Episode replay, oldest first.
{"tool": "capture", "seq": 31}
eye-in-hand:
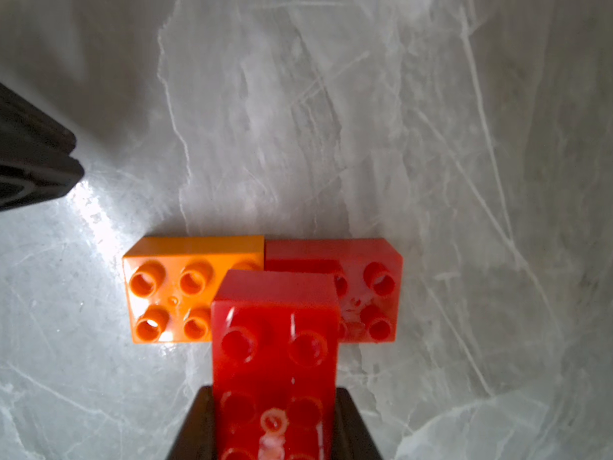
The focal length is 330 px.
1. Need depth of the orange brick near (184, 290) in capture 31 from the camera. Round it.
11 cm
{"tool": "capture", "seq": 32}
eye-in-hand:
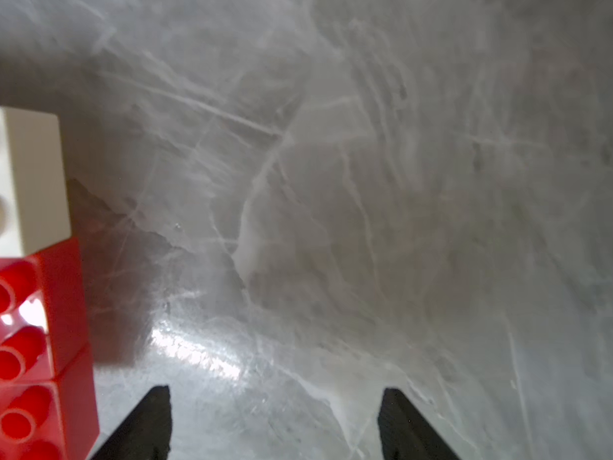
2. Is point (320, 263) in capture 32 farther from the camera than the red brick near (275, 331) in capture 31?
Yes
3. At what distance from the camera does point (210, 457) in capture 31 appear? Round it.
7 cm
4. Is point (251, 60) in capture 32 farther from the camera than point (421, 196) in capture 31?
No
